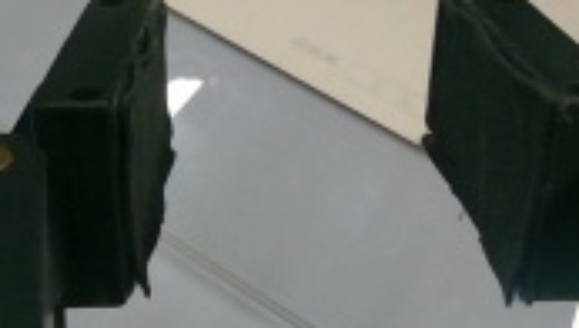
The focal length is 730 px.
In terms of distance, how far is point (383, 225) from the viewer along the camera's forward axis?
199 millimetres

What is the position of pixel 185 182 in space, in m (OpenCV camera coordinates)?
(-0.028, 0.005, 0.197)

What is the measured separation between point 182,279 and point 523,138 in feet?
0.37

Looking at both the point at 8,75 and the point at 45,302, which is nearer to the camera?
the point at 45,302

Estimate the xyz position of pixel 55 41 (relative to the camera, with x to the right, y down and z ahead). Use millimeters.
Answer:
(-73, -38, 218)

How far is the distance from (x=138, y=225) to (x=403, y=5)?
18.7cm

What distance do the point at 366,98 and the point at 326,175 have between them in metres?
0.03

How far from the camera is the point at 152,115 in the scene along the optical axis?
92 millimetres

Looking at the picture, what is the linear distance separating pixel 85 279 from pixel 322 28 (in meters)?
0.17

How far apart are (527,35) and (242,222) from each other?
0.11 m

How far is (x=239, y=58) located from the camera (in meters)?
0.23

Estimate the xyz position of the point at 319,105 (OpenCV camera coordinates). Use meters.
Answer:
(0.009, -0.018, 0.220)

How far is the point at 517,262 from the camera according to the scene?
91 millimetres

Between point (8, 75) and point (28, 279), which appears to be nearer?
point (28, 279)

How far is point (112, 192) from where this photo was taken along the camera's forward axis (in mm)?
81

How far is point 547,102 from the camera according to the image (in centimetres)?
8.1

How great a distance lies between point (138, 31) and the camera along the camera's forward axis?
0.307 ft

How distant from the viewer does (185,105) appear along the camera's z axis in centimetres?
21.2

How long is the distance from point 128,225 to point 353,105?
144mm

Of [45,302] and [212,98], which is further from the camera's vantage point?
[212,98]

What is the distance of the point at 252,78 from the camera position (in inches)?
8.78
